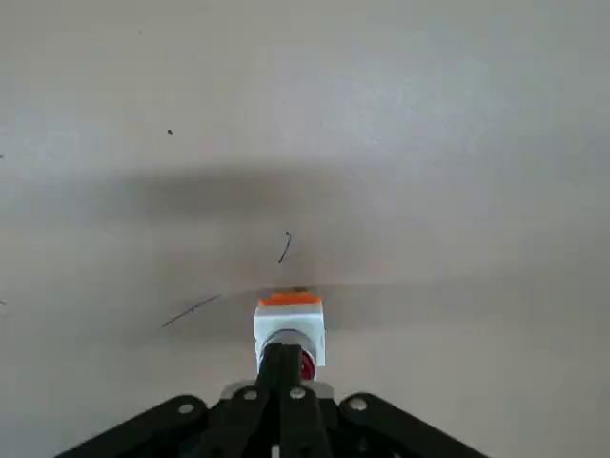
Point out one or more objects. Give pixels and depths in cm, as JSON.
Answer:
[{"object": "red button switch", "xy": [288, 329], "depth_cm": 19.3}]

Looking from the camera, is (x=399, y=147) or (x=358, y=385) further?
(x=358, y=385)

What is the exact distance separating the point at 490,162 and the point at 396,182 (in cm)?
5.7

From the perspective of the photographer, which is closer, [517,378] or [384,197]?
[384,197]

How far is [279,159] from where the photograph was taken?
22.1 cm

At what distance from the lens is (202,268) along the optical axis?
0.235 meters

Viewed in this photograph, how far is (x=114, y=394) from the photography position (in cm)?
25.3

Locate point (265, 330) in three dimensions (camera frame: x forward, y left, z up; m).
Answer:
(0.193, 0.021, -0.052)

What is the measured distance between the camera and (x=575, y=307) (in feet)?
0.790

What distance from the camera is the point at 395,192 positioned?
0.225 m

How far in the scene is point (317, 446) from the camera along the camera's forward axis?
0.079m

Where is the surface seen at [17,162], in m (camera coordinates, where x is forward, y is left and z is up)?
(0.221, 0.174, 0.041)

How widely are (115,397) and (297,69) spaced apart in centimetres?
24.8

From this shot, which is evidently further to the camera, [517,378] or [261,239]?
[517,378]

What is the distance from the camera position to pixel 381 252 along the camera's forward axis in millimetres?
233

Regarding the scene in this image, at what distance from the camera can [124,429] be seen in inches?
3.68

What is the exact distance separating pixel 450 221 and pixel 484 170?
3.7 cm

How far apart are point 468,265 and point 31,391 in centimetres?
30.6
